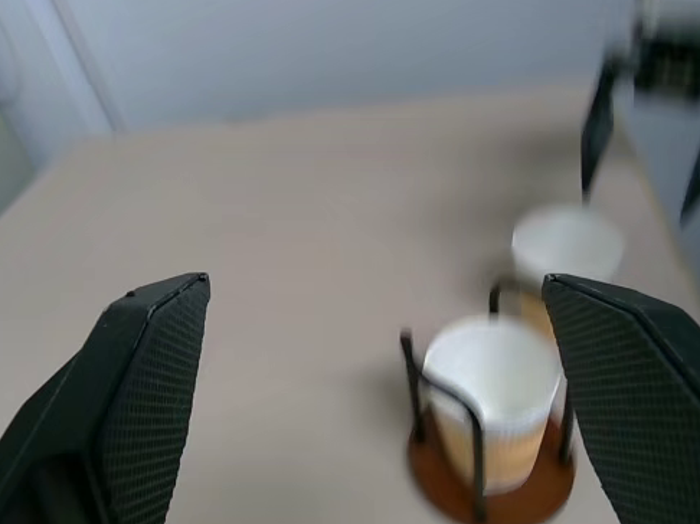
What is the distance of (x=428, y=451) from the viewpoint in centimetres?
37.5

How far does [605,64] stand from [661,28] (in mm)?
50

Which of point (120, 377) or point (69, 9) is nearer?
point (120, 377)

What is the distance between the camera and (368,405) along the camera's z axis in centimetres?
41.4

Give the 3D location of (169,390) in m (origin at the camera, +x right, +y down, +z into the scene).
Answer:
(-0.026, 0.018, 0.079)

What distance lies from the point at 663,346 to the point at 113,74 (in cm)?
103.8

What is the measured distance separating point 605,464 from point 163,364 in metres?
0.066

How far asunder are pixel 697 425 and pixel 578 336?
0.030m

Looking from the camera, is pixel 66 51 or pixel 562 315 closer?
pixel 562 315

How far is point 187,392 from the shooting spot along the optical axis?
3.52 inches

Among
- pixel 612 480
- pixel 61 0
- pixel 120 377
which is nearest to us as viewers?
pixel 120 377

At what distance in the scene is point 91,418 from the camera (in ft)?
0.194

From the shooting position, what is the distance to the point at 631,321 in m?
0.078

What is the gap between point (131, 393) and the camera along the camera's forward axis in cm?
6.5

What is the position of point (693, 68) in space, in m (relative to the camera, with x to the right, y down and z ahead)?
(0.186, -0.105, 0.314)

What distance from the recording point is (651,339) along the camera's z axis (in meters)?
0.074

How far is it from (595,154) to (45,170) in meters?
0.753

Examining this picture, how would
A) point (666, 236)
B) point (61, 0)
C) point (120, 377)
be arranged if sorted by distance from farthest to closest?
1. point (61, 0)
2. point (666, 236)
3. point (120, 377)

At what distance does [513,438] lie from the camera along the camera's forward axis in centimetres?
30.3

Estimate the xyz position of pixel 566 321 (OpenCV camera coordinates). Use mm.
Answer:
(37, 10, 99)

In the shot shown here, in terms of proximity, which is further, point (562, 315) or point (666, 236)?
point (666, 236)

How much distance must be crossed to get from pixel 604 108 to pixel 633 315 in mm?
337

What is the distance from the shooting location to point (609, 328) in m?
0.084
